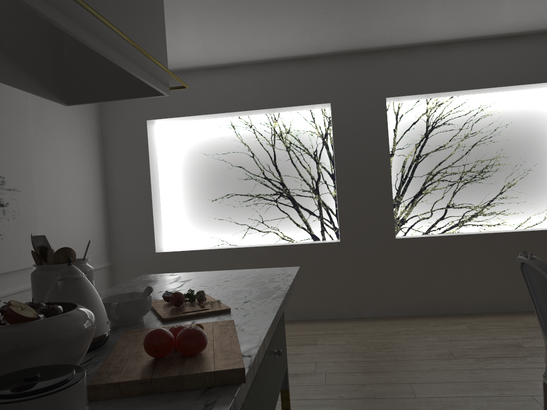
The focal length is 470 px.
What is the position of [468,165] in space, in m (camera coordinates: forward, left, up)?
(4.53, -1.86, 0.38)

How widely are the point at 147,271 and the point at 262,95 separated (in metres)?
1.98

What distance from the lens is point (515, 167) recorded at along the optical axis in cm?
448

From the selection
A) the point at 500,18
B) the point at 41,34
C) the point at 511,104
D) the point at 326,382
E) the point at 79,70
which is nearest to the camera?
the point at 41,34

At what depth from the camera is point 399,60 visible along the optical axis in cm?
421

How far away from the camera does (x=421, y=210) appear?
4.59 metres

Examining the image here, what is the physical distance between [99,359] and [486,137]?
430 cm

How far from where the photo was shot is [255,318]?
1423mm

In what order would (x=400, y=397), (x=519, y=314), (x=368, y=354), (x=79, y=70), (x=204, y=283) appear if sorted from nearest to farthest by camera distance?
(x=79, y=70)
(x=204, y=283)
(x=400, y=397)
(x=368, y=354)
(x=519, y=314)

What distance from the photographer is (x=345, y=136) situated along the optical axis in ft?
14.0

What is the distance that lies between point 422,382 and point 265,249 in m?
2.01

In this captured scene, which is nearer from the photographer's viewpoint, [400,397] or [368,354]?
[400,397]

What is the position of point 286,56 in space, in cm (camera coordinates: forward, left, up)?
(421, -12, 132)

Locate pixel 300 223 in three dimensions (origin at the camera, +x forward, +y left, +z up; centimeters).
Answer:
(473, -27, -19)

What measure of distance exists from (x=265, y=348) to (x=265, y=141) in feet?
12.2

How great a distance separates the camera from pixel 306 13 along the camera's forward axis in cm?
328

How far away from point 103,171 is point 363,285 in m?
2.66

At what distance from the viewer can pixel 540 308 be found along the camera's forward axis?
1.75 m

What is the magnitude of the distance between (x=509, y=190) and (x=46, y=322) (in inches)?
177

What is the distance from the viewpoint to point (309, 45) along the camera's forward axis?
395cm

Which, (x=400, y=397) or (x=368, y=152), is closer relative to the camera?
(x=400, y=397)

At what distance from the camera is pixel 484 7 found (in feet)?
11.1

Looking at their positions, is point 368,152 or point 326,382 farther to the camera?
point 368,152
